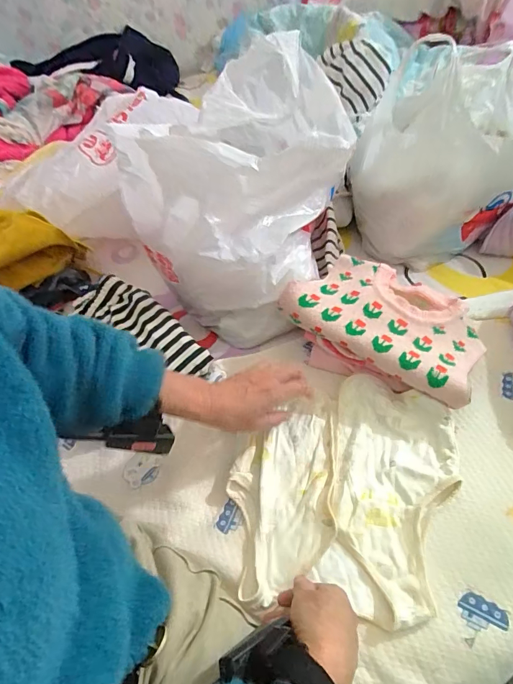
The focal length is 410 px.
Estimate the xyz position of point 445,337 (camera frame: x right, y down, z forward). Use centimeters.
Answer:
(25.6, -0.2, 52.9)

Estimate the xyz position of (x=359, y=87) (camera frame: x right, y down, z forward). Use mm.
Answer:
(195, -449, 795)

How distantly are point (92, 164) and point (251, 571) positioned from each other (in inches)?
30.41

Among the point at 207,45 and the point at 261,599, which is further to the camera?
the point at 207,45

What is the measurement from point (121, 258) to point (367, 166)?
0.523 m

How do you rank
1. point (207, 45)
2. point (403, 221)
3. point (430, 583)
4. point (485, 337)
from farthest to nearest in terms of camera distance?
point (207, 45), point (403, 221), point (485, 337), point (430, 583)

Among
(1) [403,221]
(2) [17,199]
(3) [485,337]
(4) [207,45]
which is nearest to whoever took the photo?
(3) [485,337]

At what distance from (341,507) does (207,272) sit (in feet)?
1.150

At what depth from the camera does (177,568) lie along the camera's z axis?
36.3 cm

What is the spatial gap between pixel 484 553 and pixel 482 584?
0.102ft

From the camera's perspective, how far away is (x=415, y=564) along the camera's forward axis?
0.391 meters

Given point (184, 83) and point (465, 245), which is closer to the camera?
point (465, 245)

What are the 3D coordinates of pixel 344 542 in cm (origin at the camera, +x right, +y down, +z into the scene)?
(9.9, 22.5, 41.9)

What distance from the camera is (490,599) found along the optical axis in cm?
36.6

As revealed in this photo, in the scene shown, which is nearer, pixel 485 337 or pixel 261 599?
pixel 261 599

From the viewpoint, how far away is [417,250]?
0.722 metres

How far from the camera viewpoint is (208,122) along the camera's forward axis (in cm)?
63.4

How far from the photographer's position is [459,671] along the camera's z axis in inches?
13.52

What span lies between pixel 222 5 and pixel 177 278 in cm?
154.7

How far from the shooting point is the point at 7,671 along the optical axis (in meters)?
0.161

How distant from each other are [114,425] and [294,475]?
0.221 m

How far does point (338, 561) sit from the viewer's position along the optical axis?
16.21 inches

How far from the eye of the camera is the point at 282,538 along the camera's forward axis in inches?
17.40
